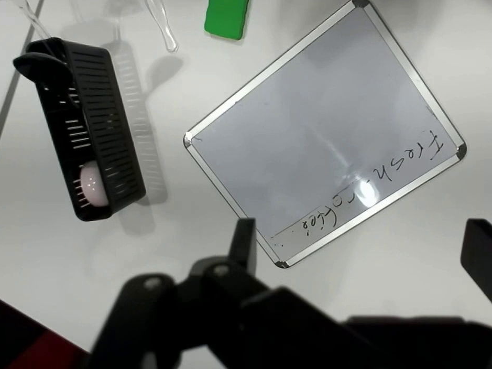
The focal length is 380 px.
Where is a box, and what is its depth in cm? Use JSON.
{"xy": [110, 126], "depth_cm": 60.6}
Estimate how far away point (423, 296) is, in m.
0.64
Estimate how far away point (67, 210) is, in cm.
70.7
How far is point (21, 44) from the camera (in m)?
0.64
